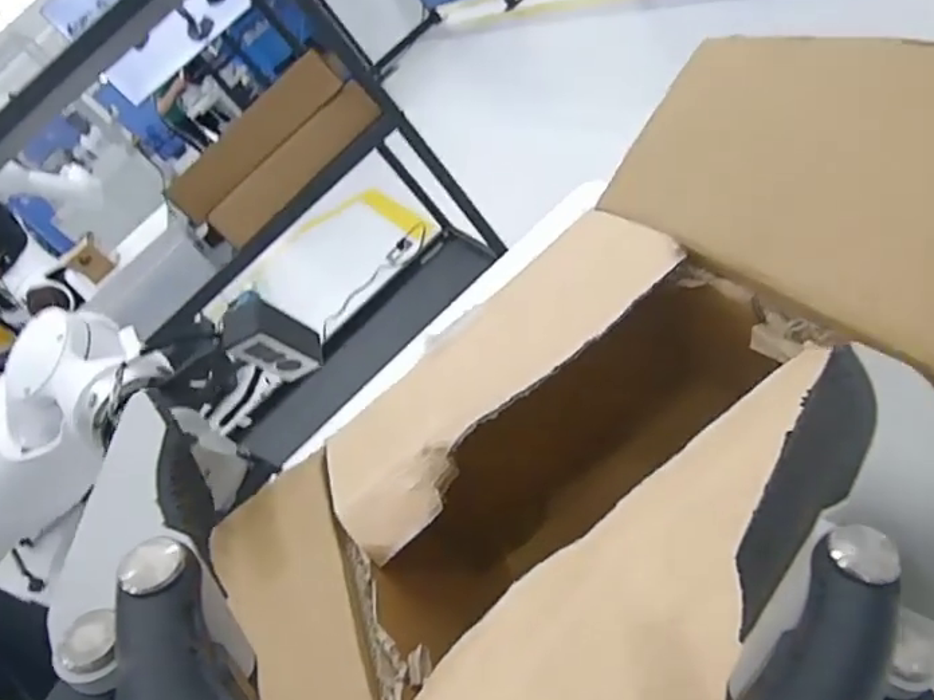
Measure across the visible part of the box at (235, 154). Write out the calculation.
Actual size ≈ 29.2 cm
Edges: (180, 209), (332, 61)
Size in pixels = √((332 − 180)² + (209 − 61)²) = 212 px
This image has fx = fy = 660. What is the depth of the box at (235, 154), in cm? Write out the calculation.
Distance = focal length × actual size ÷ size in pixels = 660 × 29.2 ÷ 212 = 90.9 cm
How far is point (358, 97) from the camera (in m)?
0.93
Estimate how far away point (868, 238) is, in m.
0.25
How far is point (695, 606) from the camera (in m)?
0.21
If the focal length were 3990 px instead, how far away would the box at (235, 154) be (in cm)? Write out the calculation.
Distance = focal length × actual size ÷ size in pixels = 3990 × 29.2 ÷ 212 = 549.6 cm
